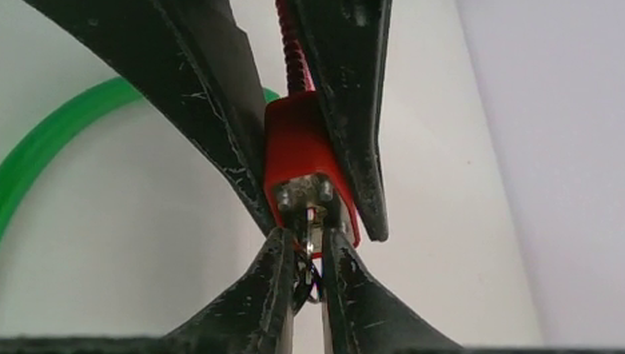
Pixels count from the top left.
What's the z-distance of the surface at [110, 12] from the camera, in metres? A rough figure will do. around 0.10m
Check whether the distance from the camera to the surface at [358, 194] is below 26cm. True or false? true
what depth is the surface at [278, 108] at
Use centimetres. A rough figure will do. around 15cm
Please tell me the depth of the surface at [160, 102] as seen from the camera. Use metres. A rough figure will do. around 0.12m
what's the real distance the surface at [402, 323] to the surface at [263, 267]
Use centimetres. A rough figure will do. around 4cm
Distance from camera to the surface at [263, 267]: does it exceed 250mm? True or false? false
